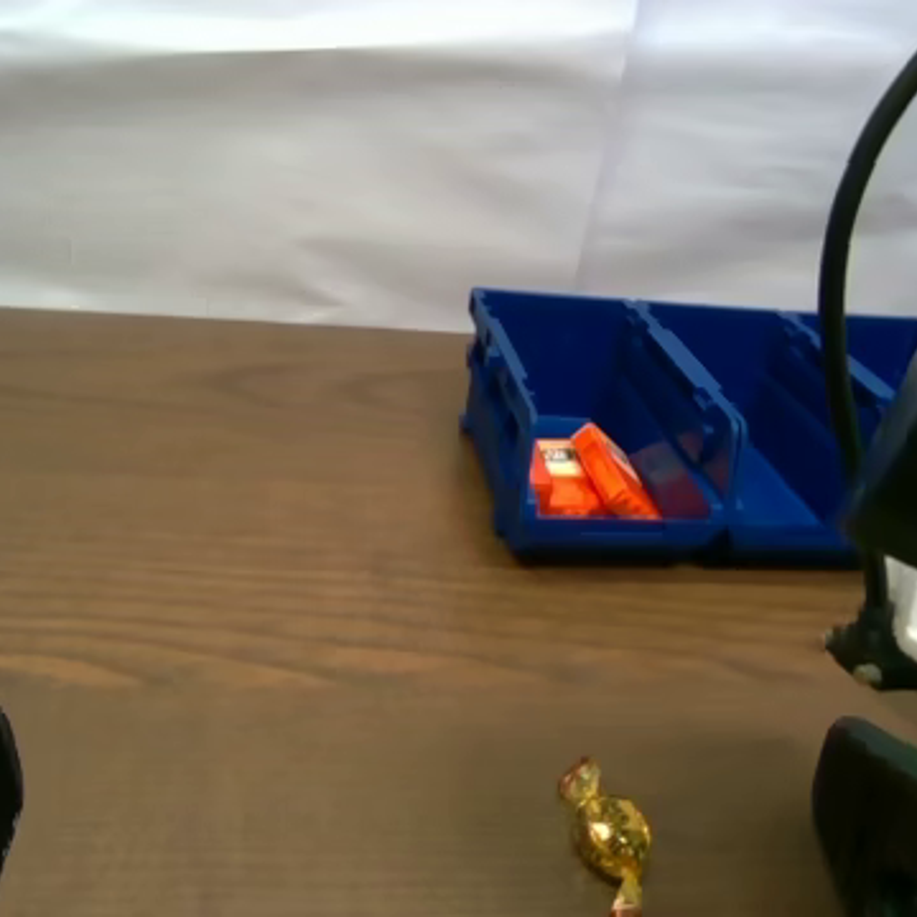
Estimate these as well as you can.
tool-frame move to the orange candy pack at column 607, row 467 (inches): right: 3.4, then down: 4.7, then forward: 12.4
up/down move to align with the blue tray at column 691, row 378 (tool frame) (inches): down: 2.7
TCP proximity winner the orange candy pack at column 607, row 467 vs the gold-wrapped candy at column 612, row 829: gold-wrapped candy
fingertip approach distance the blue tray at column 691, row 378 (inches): 12.4
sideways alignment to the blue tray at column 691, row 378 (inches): right: 4.8
